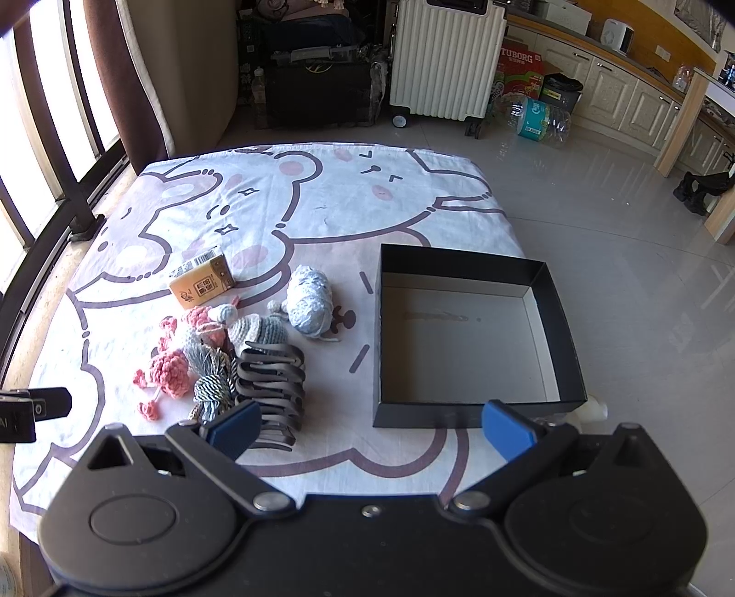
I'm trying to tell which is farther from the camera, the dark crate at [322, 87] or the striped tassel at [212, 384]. dark crate
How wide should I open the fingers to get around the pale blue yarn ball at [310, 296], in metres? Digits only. 0.053
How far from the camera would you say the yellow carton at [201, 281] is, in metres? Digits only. 0.351
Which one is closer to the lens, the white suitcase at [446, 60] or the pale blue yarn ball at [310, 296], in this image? pale blue yarn ball
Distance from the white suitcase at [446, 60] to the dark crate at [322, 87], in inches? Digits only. 16.2
